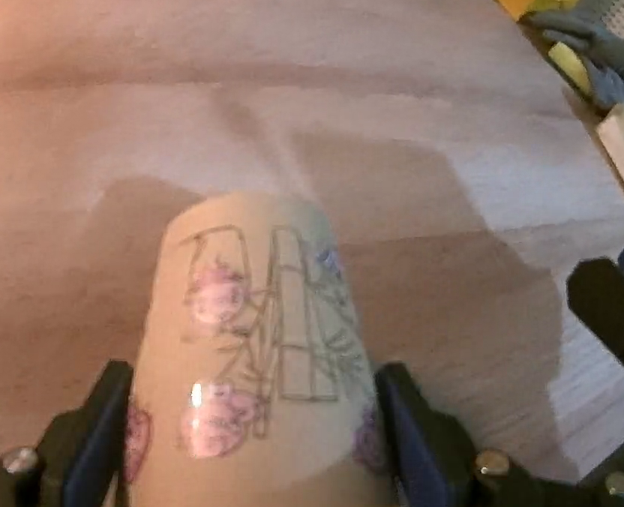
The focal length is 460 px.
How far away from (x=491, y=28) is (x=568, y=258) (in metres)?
0.24

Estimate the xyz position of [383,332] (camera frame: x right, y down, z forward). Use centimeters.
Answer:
(3.0, 3.3, 19.0)

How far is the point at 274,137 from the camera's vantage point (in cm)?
21.3

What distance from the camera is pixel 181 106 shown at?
0.659 feet

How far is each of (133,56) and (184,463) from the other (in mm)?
199

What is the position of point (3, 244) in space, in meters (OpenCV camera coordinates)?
(-0.113, -0.004, 0.142)

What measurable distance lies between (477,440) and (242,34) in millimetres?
243

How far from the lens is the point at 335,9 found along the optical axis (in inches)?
11.43

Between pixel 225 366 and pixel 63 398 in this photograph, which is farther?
pixel 63 398

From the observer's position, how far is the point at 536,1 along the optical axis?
1.277 feet

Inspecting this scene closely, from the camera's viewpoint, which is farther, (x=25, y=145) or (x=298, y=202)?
(x=25, y=145)

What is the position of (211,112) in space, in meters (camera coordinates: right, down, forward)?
(-0.046, -0.066, 0.206)

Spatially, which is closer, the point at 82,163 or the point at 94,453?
the point at 94,453

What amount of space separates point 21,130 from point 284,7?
18.5 centimetres

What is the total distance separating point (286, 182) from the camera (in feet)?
0.67

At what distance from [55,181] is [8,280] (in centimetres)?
4.5

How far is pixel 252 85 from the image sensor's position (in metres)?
0.22

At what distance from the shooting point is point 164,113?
19.6cm

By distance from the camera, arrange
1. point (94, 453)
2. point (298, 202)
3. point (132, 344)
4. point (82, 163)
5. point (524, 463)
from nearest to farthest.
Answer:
point (94, 453), point (298, 202), point (132, 344), point (82, 163), point (524, 463)

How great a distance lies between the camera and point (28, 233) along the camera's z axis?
14.8cm

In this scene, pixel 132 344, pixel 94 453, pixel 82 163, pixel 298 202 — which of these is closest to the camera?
pixel 94 453

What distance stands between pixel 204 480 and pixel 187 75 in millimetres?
193

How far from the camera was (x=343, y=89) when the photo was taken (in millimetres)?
250
